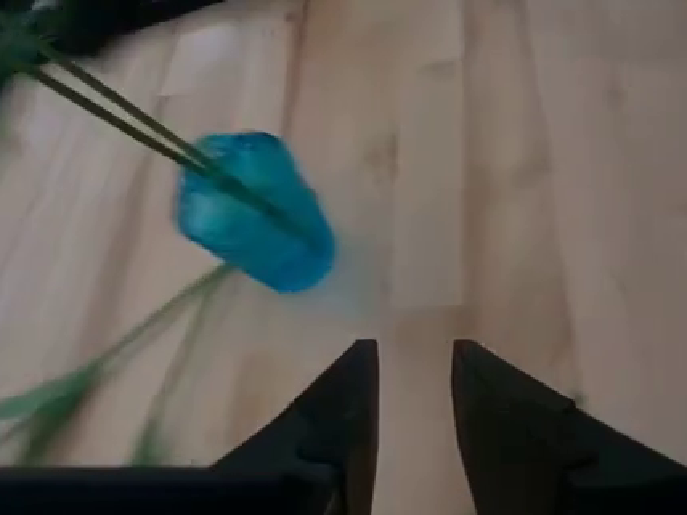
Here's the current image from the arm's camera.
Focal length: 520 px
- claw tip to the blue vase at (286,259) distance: 18.9 cm
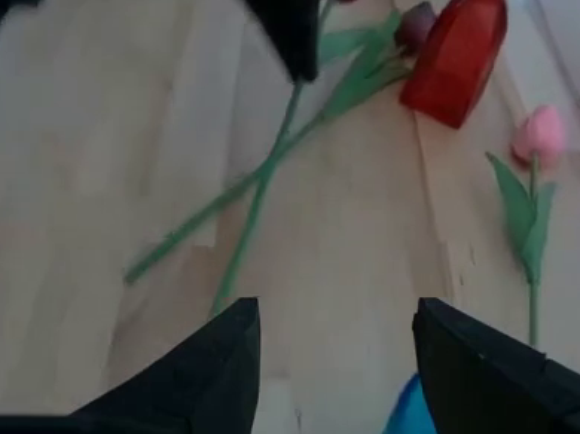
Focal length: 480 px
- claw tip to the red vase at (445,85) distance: 28.5 cm
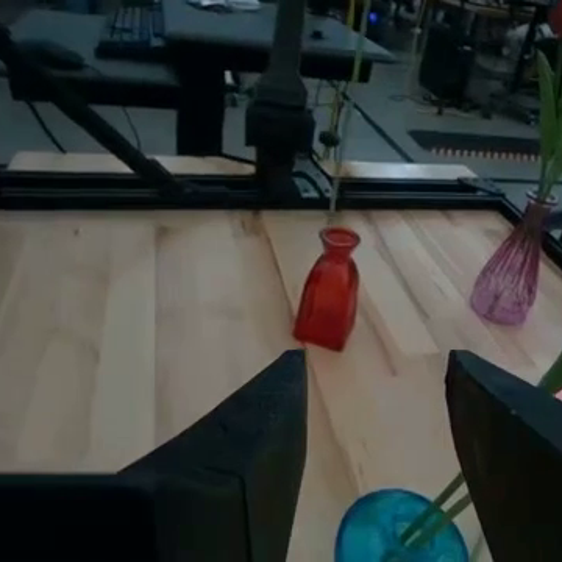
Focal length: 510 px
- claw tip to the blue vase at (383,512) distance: 18.0 cm
